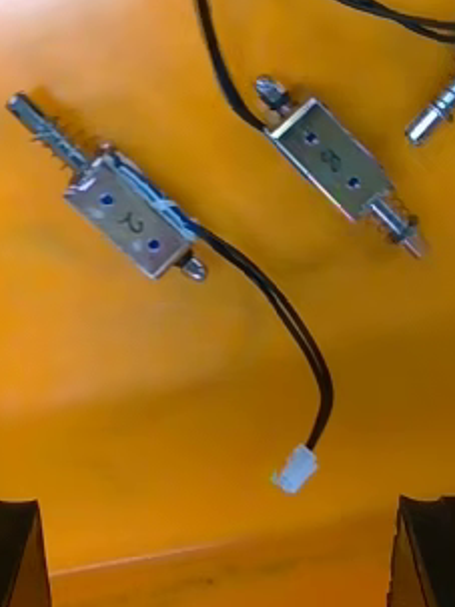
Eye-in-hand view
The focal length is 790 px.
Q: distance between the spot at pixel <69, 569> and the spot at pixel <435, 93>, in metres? 0.166m.
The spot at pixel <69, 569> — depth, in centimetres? 24.0cm.
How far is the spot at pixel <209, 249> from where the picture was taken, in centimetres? 20.0cm.
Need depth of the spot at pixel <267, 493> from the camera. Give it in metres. 0.230m.
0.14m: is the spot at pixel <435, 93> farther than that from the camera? Yes.
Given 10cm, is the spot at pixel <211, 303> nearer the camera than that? No.
